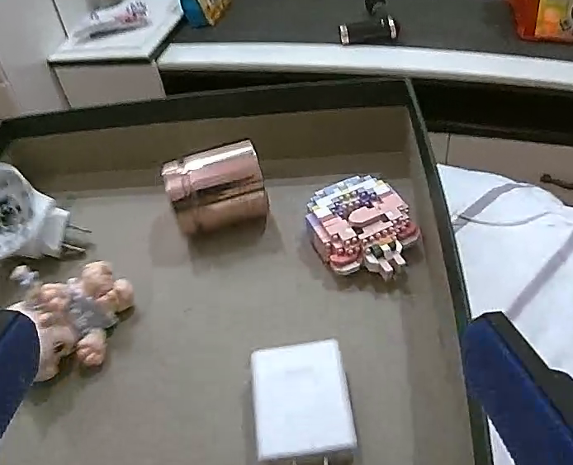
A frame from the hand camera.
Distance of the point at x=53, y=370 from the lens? Approx. 228 millimetres
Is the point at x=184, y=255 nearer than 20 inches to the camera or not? Yes
